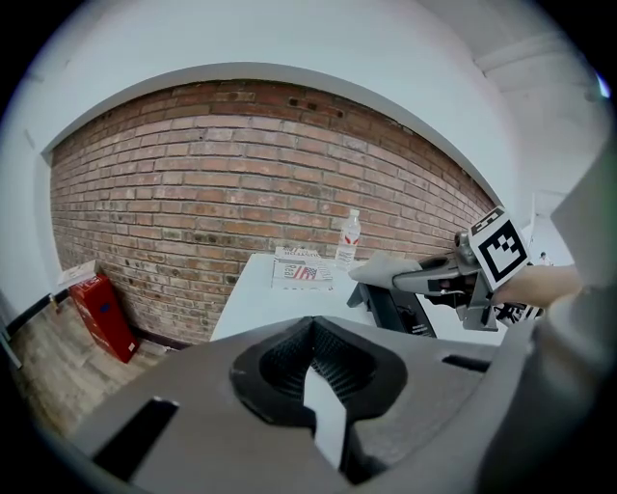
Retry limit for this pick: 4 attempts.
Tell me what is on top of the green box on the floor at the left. The box is red; something whitish is on it.
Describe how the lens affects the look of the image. The wide fisheye lens bends straight lines and leaves the corners dark.
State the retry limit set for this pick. The retry limit is 4 attempts.
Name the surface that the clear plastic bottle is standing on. the white table
Estimate how far from the lens the point at column 397, row 310 is. (in cm) 22.4 centimeters
